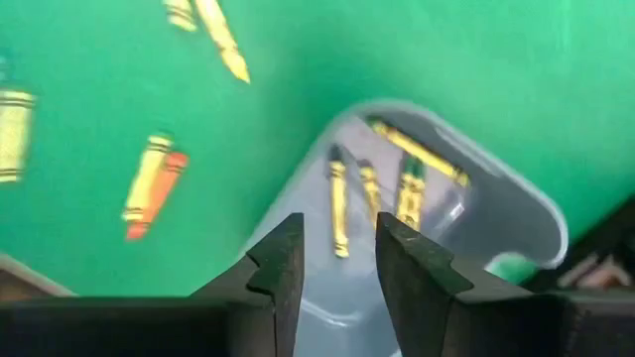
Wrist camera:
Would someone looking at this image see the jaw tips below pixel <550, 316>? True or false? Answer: false
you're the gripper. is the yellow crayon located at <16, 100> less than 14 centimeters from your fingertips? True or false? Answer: false
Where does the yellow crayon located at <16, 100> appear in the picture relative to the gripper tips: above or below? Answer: above
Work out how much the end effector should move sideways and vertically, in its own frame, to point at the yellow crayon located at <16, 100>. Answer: 23.3 centimeters to the left; 2.4 centimeters up
